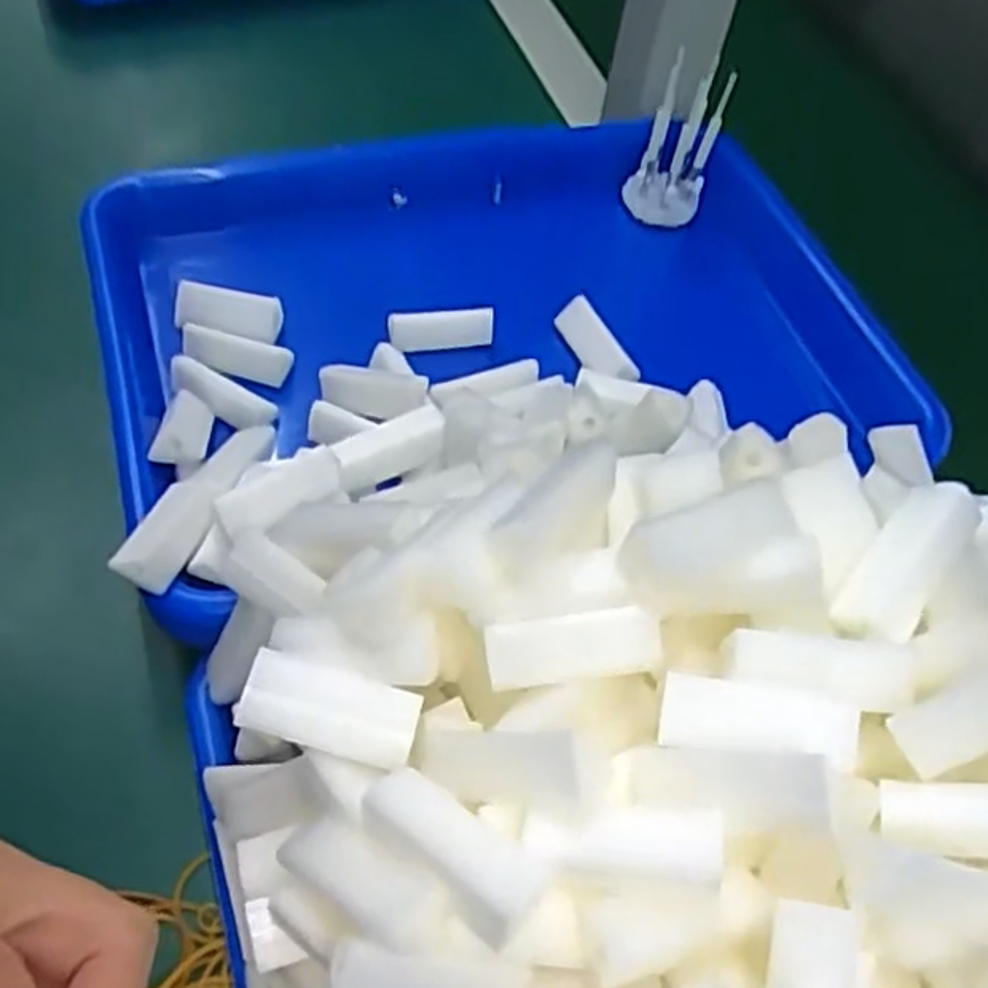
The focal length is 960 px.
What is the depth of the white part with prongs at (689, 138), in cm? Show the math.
Edges: (717, 65), (650, 227)
Actual size ≈ 8.7 cm
Size in the image = √((717 - 650)² + (227 - 65)²) = 175 px
Distance = focal length × actual size / size in the image = 960 × 8.7 / 175 = 47.7 cm
